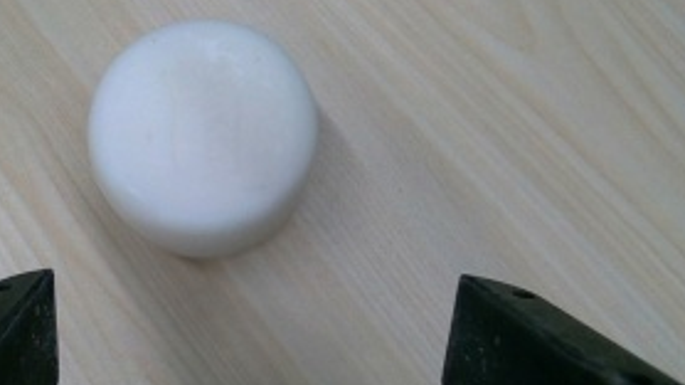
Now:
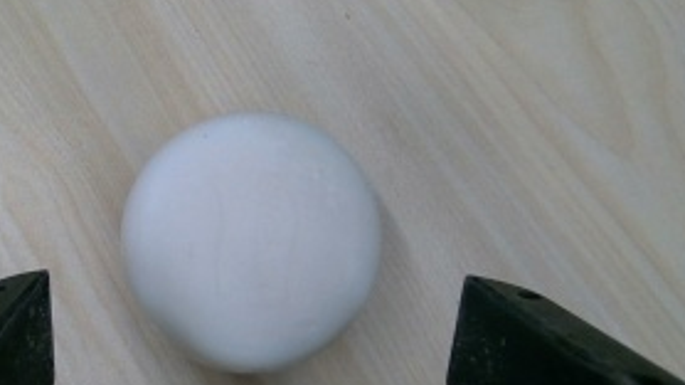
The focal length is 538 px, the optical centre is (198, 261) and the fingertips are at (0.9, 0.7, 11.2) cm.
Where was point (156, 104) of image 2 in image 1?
[113, 45]
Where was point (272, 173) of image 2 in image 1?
[214, 65]
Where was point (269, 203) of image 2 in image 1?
[214, 90]
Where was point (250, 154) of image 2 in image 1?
[192, 51]
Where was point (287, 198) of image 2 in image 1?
[228, 84]
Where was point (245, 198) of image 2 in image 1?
[192, 88]
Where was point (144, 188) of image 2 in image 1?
[102, 102]
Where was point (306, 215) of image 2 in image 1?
[247, 97]
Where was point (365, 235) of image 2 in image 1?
[299, 112]
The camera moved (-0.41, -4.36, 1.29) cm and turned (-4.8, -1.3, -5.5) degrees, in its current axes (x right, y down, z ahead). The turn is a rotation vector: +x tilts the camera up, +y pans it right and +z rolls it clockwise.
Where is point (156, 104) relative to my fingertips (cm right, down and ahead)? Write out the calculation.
In image 1: (113, 45)
Lens distortion: small
With the camera's turn undone = (113, 45) rotated by (4.8, 1.3, 5.5) degrees = (146, -15)
Disparity in y = -15 - 104 = -119 px
Pixels from centre = -15 - 261 = -276 px
Depth = (focal length × move down - pixels from centre × move ahead) / disparity = (538 × (-4.36) - (-276) × 1.29) / (-119) = (-2345.68 - (-356.04)) / (-119) = -1989.64 / (-119) = 16.7 cm
Right of the camera = (x - centre x) × depth / focal length = (156 - 198) × 16.7 / 538 = -1.3 cm
Down from the camera = (y - centre y) × depth / focal length = (104 - 261) × 16.7 / 538 = -4.9 cm
From the fingertips = (right, down, depth) - fingertips = (-1.3, -4.9, 16.7) - (0.9, 0.7, 11.2) = (-2.2, -5.6, 5.5) cm
Between the fingers? no
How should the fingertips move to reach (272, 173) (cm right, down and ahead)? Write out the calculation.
In image 1: (214, 65)
Lens distortion: small
With the camera's turn undone = (214, 65) rotated by (4.8, 1.3, 5.5) degrees = (249, 15)
Disparity in y = 15 - 173 = -158 px
Pixels from centre = 15 - 261 = -246 px
Depth = (focal length × move down - pixels from centre × move ahead) / disparity = (538 × (-4.36) - (-246) × 1.29) / (-158) = (-2345.68 - (-317.34)) / (-158) = -2028.34 / (-158) = 12.8 cm
Right of the camera = (x - centre x) × depth / focal length = (272 - 198) × 12.8 / 538 = 1.8 cm
Down from the camera = (y - centre y) × depth / focal length = (173 - 261) × 12.8 / 538 = -2.1 cm
From the fingertips = (right, down, depth) - fingertips = (1.8, -2.1, 12.8) - (0.9, 0.7, 11.2) = (0.9, -2.8, 1.6) cm
Between the fingers? no
